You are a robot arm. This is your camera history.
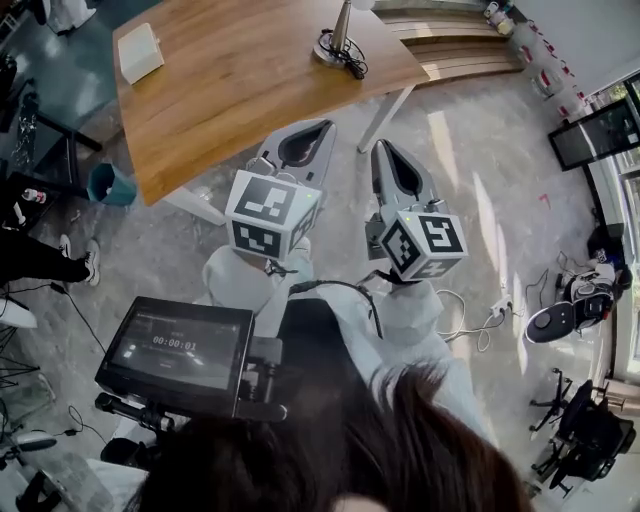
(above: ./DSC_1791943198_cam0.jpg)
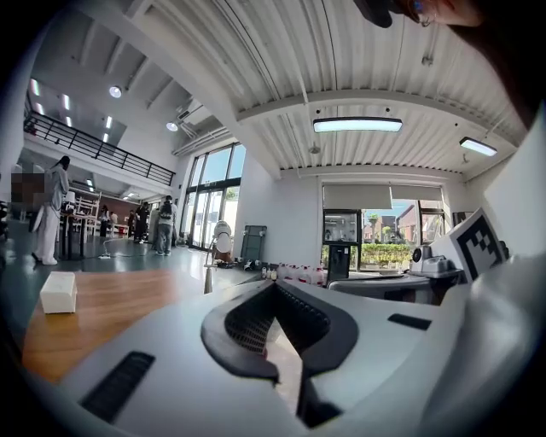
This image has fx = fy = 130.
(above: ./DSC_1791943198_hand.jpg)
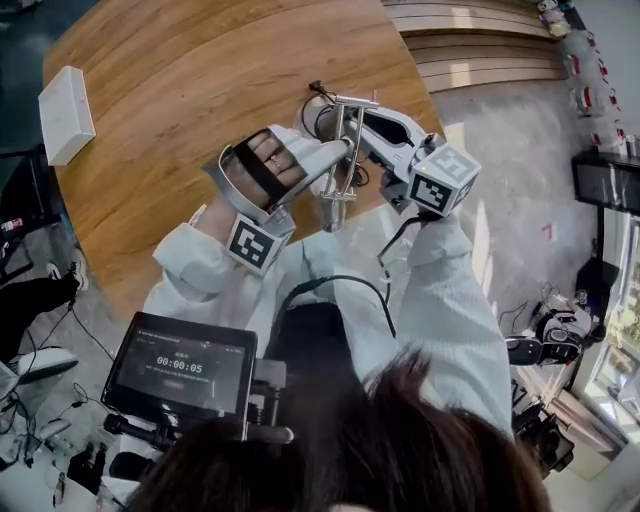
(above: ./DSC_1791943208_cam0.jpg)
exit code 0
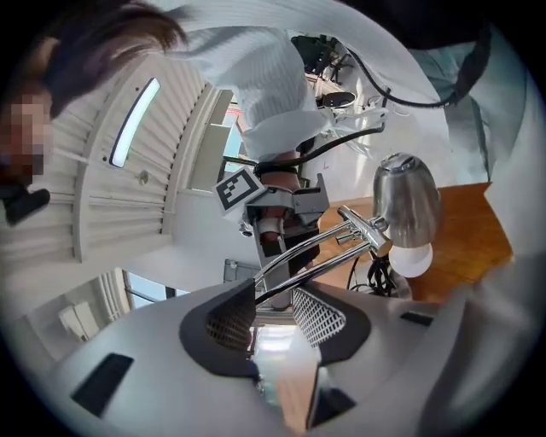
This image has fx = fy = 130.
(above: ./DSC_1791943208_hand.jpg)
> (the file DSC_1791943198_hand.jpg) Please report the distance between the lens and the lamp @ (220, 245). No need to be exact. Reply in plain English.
Around 0.4 metres.
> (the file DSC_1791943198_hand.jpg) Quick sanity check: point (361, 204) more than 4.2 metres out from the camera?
No.
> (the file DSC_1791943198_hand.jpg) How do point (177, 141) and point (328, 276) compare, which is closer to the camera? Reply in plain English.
It looks like point (328, 276) is nearer.
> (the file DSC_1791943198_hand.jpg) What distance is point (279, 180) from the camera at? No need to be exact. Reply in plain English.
It's 3.5 metres away.
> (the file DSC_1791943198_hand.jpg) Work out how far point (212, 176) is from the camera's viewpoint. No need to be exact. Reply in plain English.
4.9 metres.
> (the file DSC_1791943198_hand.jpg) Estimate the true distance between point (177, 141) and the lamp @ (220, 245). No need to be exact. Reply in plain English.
I get 8.1 metres.
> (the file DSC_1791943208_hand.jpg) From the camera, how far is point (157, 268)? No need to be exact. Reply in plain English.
Roughly 2.4 metres.
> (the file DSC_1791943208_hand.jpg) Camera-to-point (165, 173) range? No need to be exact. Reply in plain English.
Roughly 2.2 metres from the viewpoint.
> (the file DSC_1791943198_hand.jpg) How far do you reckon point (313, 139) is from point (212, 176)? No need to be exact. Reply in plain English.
I get 4.3 metres.
